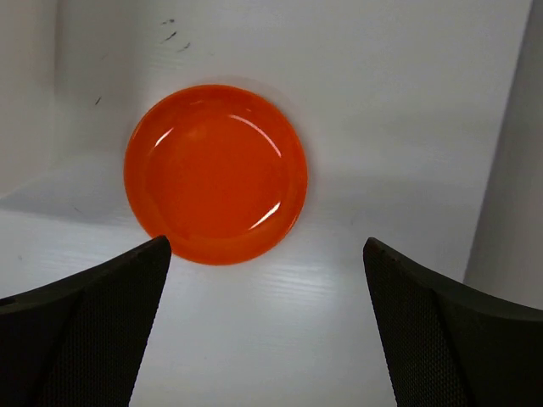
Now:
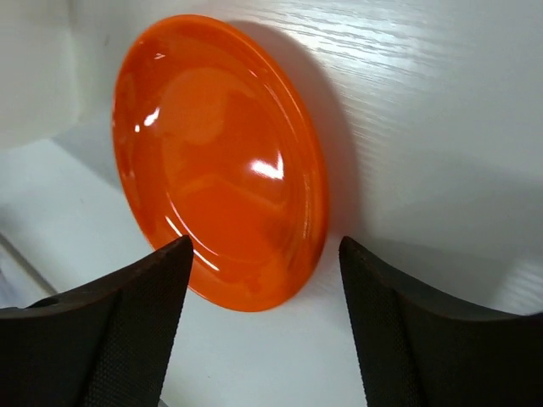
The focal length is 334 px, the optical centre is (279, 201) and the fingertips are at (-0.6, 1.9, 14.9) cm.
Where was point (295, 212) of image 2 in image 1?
[288, 183]
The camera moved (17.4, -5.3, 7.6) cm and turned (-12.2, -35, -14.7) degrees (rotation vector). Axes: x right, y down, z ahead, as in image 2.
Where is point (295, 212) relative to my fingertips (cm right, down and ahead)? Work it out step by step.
In image 1: (288, 183)
Lens distortion: small
With the camera's turn undone = (288, 183) rotated by (12.2, 35, 14.7) degrees = (548, 130)
Parallax in x = 548 - 295 = 253 px
Pixels from centre = 548 - 279 = 269 px
Depth = (focal length * move right - pixels from centre * move ahead) / parallax = (334 * 17.4 - 269 * 7.6) / 253 = (5811.6 - 2044.4) / 253 = 3767.2 / 253 = 14.9 cm
Right of the camera = (x - centre x) * depth / focal length = (295 - 279) * 14.9 / 334 = 0.7 cm
Down from the camera = (y - centre y) * depth / focal length = (212 - 201) * 14.9 / 334 = 0.5 cm
From the fingertips = (right, down, depth) - fingertips = (0.7, 0.5, 14.9) - (-0.6, 1.9, 14.9) = (1.3, -1.4, 0.0) cm
Between the fingers? maybe
